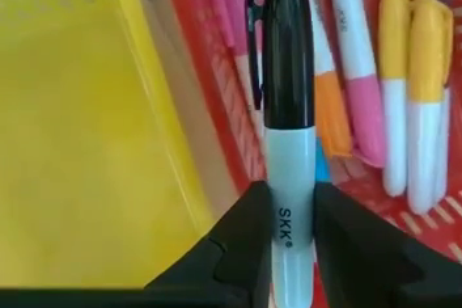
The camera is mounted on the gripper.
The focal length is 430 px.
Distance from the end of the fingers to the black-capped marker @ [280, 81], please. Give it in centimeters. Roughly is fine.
about 3 cm
